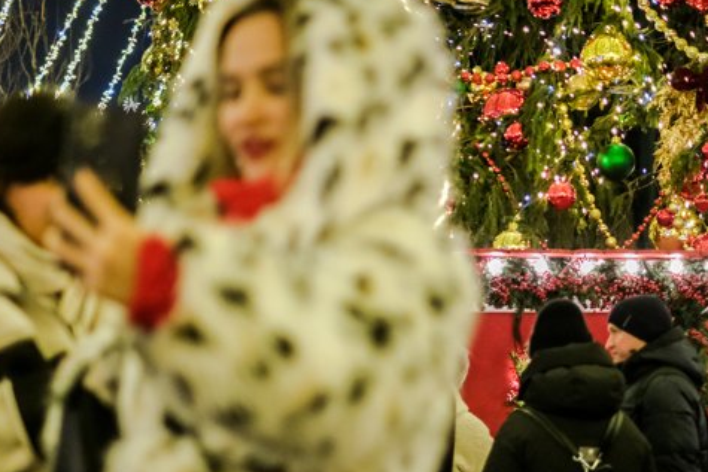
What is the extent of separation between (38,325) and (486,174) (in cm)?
1238

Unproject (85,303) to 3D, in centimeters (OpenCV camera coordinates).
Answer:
(-53, 13, 271)

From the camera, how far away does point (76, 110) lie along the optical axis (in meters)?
2.11

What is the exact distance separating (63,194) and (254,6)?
0.38 meters

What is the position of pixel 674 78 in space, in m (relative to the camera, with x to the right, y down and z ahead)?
(2.93, -1.45, 12.18)

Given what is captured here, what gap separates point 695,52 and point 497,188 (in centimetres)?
377

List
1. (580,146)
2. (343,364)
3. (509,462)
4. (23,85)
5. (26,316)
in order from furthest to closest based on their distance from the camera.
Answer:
1. (23,85)
2. (580,146)
3. (509,462)
4. (26,316)
5. (343,364)

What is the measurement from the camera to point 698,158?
13.0m

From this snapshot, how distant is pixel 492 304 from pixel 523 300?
0.19 meters

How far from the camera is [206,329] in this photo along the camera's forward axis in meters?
1.68

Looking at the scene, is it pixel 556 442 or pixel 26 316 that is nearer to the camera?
pixel 26 316

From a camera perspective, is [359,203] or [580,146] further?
[580,146]

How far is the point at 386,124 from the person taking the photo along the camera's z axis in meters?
1.87

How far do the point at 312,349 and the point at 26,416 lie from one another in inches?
36.9

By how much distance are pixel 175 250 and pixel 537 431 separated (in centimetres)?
326

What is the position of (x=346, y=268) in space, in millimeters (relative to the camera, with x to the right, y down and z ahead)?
(-10, 43, 1756)

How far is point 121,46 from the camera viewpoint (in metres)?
49.9

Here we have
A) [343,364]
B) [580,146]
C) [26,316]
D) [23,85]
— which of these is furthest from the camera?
[23,85]

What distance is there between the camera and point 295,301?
171cm

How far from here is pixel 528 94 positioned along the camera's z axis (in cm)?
1380

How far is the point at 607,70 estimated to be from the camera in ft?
34.3

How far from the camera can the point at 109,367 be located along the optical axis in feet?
6.31

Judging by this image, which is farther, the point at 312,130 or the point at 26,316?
the point at 26,316
